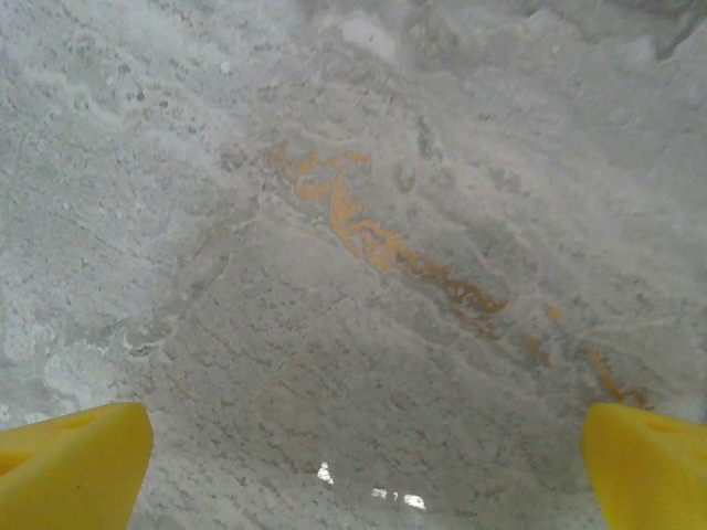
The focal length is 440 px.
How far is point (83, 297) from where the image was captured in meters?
0.128

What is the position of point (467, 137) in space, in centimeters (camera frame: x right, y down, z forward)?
(2.7, -3.1, 10.5)

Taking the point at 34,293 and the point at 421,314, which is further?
the point at 34,293

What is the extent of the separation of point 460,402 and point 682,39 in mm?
97

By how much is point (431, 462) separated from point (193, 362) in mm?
68

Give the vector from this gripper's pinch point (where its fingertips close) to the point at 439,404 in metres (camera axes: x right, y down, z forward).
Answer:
(0.018, -0.001, 0.013)

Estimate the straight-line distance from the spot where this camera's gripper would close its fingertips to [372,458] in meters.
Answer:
0.021

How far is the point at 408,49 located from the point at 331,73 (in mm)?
20

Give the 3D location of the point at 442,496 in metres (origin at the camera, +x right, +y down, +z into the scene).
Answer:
(0.020, 0.056, 0.105)

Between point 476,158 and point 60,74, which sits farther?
point 60,74

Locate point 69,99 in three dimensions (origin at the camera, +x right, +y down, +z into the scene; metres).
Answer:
(-0.088, -0.050, 0.130)

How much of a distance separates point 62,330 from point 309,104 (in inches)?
3.92

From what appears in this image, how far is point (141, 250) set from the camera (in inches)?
4.87

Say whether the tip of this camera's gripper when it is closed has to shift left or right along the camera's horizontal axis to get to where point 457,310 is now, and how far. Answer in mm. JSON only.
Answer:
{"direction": "right", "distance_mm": 23}

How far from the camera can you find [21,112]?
13.4cm

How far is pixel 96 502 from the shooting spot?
0.077 metres

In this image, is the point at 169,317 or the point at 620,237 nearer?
the point at 620,237

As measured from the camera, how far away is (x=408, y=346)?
10.7 cm

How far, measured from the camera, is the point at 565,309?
100mm

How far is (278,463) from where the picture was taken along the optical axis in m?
0.114

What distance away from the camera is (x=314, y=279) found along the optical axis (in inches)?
4.44

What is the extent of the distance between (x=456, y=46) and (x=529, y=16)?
18 millimetres

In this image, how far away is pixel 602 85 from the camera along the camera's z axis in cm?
9.9

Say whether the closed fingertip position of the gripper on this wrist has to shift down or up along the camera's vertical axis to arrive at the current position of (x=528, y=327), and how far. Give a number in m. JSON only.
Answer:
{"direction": "up", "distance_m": 0.020}

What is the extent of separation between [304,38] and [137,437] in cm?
10.5
